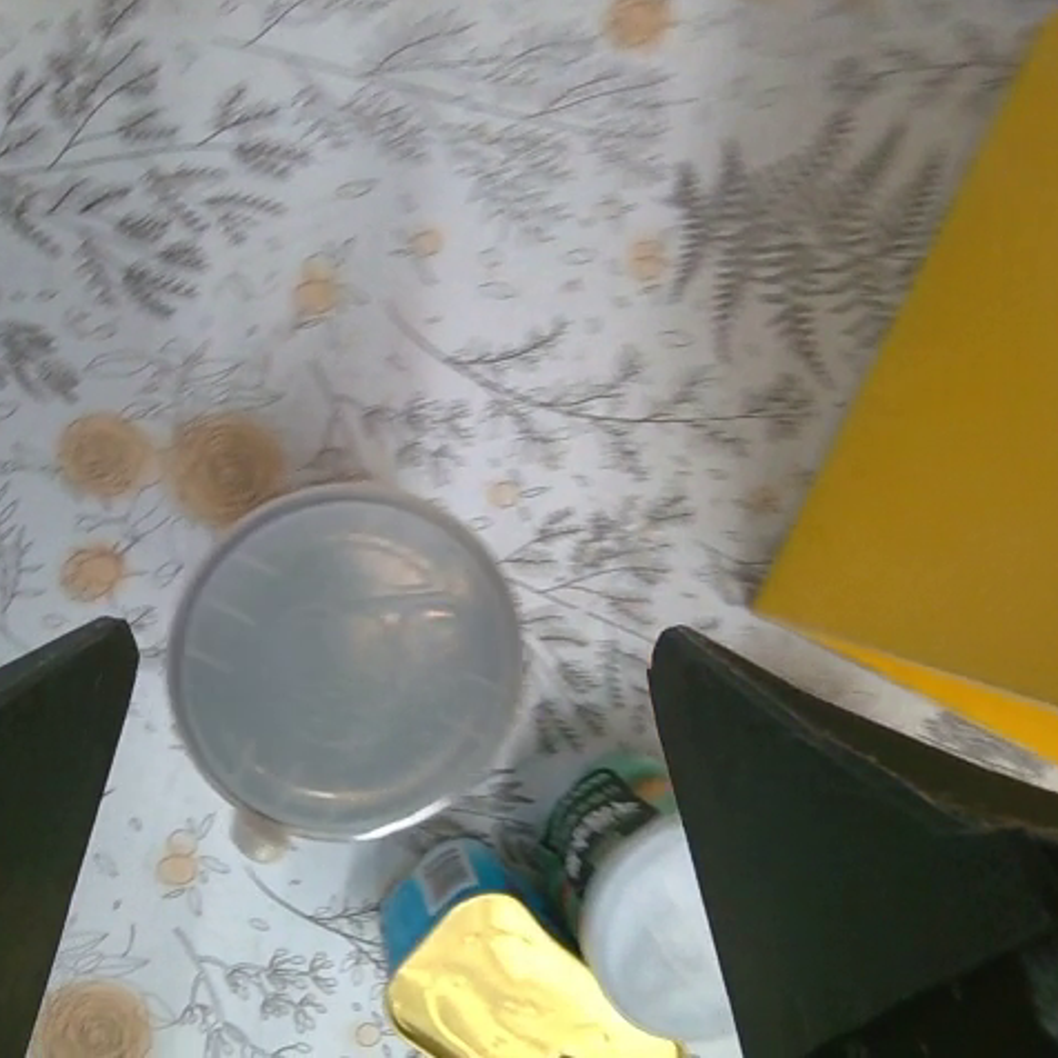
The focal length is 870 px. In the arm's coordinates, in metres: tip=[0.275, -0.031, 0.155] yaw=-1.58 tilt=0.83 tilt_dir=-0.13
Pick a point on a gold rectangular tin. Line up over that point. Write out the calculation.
Gold rectangular tin: at (490, 990)
Where the gripper would land: (377, 638)
Gap right in the image ≈ 0.045 m
Gap up in the image ≈ -0.126 m
Image right, in the arm's axes = (cos(yaw), sin(yaw)) = (cos(-1.58), sin(-1.58)) = (-0.009, -1.000)
Image up, in the arm's axes = (-sin(yaw), cos(yaw)) = (1.000, -0.009)
Move = gap right · image right + gap up · image up = 0.045 · (-0.009, -1.000) + (-0.126) · (1.000, -0.009) = (-0.126, -0.044) m
Goal = tip + move = (0.275, -0.031) + (-0.126, -0.044) = (0.149, -0.075) m
Length of the move = √((-0.126)² + (-0.044)²) = 0.133 m
Lined up before moving (within 0.02 m)? 0.133 ≥ 0.02, so no
